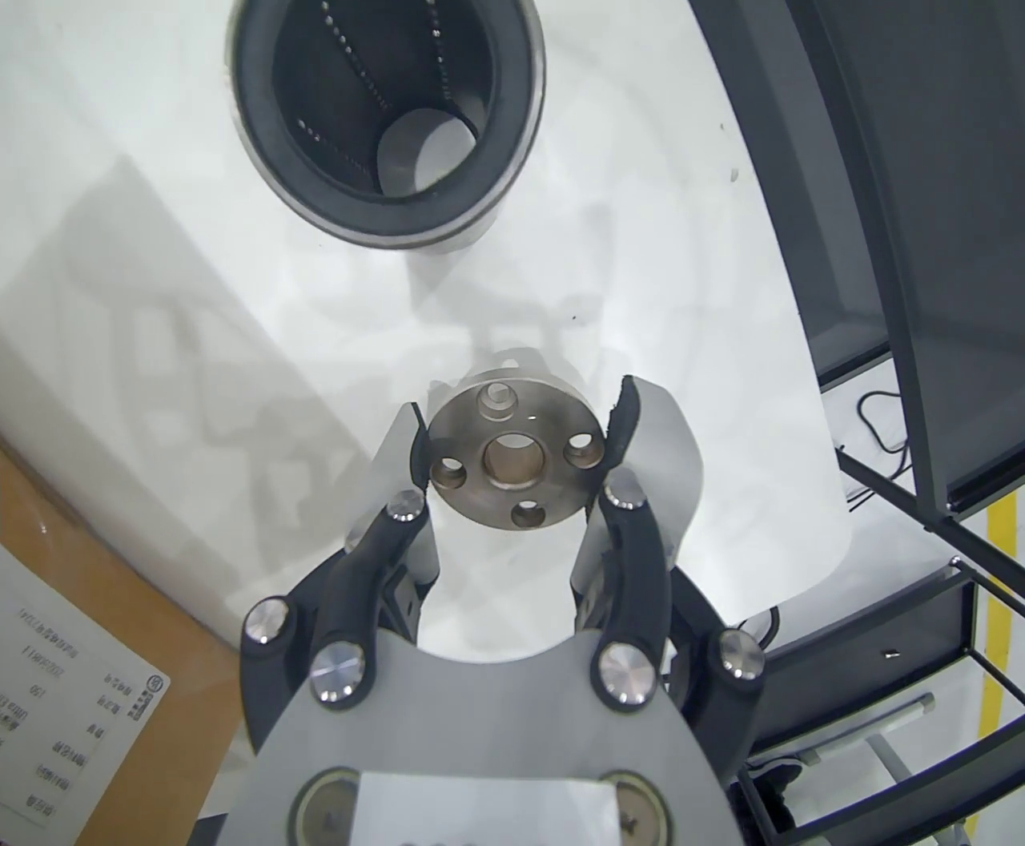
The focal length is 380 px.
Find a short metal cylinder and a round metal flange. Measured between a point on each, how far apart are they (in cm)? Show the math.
Short metal cylinder: pixel (384, 120), depth ≈ 11.1 cm
Round metal flange: pixel (512, 460), depth ≈ 12.0 cm
Offset across the image ≈ 11.0 cm
Depth offset = 12.0 - 11.1 = 0.9 cm
Total distance = √(offset across the image² + depth offset²) = √(11.0² + 0.9²) = 11.0 cm
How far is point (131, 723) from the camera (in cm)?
14.2
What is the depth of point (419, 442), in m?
0.114
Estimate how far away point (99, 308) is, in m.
0.132
